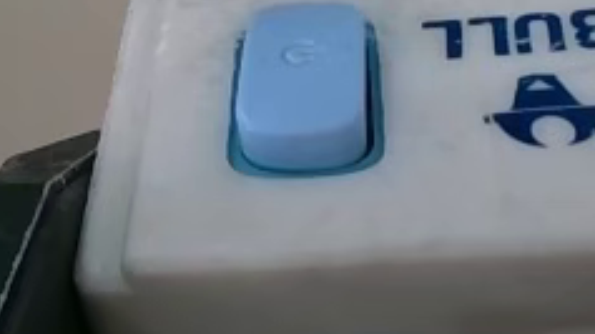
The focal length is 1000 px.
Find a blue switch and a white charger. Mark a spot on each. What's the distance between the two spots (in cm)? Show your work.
Blue switch: pixel (300, 109), depth ≈ 7.9 cm
White charger: pixel (435, 177), depth ≈ 7.7 cm
Gap in the image plane ≈ 1.2 cm
Depth gap = 7.9 - 7.7 = 0.2 cm
Distance = sqrt(gap in the image plane^2 + depth gap^2) = sqrt(1.2^2 + 0.2^2) = 1.2 cm
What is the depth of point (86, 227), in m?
0.08
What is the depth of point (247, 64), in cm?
8.3
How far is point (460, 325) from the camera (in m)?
0.07
